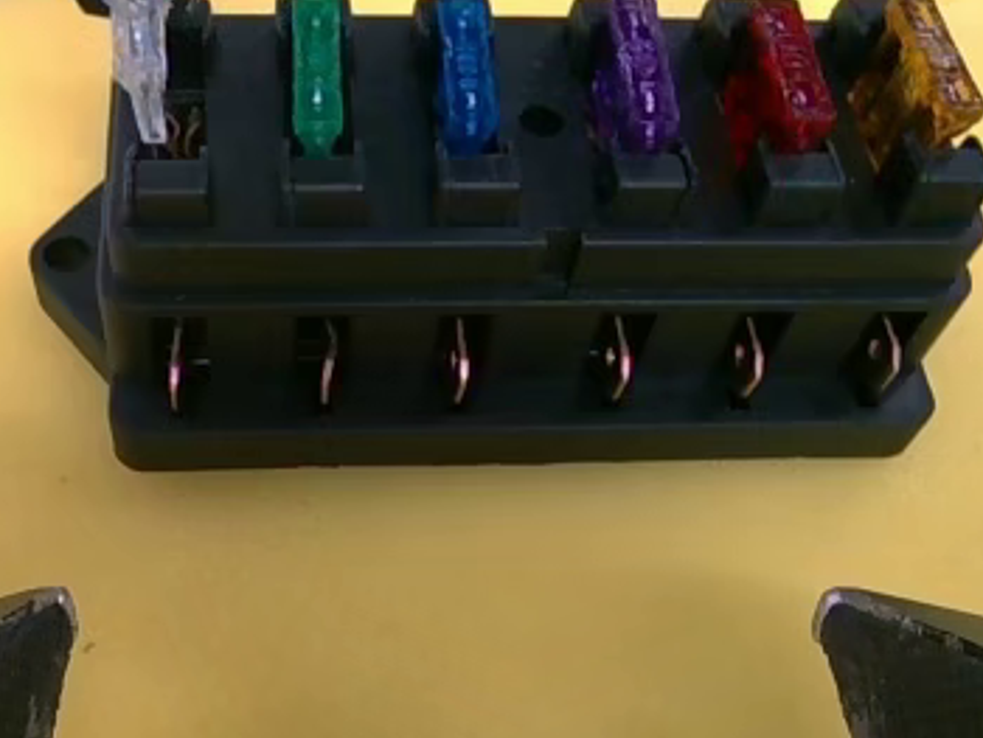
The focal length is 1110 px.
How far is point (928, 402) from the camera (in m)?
0.127
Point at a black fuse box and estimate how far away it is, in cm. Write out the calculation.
Pixel: (540, 301)
Edges: (43, 238), (980, 221)
Apparent size = √((980 - 43)² + (238 - 221)²) = 937 px
True size ≈ 10.5 cm
Distance = focal length × true size / apparent size = 1110 × 10.5 / 937 = 12.4 cm
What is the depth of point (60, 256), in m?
0.133
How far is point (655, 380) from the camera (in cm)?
12.7
